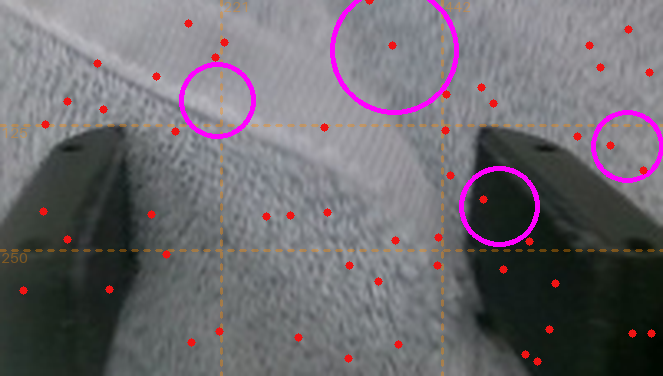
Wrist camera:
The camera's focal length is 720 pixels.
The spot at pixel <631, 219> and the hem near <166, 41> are 7.3cm apart.
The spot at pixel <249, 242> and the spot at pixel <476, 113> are 4.4cm apart.
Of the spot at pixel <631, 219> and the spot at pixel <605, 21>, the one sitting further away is the spot at pixel <605, 21>.
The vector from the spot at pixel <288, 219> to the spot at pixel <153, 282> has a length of 2.1cm.
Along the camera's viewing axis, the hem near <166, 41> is 11.4cm out.
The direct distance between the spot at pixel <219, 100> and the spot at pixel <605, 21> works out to 6.8cm.
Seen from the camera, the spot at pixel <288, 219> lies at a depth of 9.7cm.
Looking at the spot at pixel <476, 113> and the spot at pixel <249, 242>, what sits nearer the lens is the spot at pixel <249, 242>.
